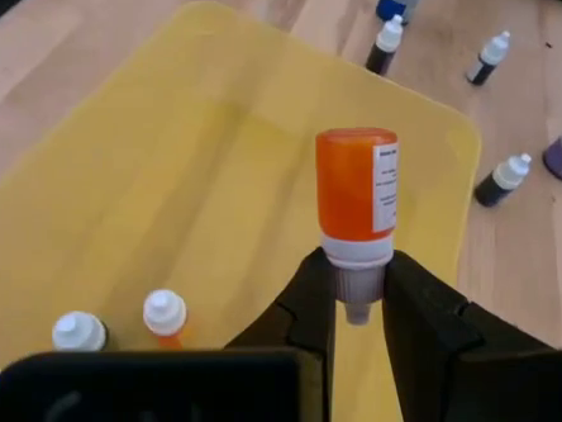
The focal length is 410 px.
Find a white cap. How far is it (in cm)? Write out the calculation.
Position in the image: (165, 306)
Edges: (165, 289), (165, 335)
Apparent span = 335 - 289 = 46 px
True span ≈ 2.0 cm
Distance = focal length * true span / apparent span = 410 * 2.0 / 46 = 17.8 cm
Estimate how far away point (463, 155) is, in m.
0.225
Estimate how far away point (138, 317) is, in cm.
20.0
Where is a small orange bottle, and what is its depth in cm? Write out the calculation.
Position in the image: (356, 151)
Edges: (320, 226), (394, 226)
Apparent span = 394 - 320 = 74 px
True span ≈ 1.7 cm
Distance = focal length * true span / apparent span = 410 * 1.7 / 74 = 9.4 cm
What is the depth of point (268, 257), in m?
0.232
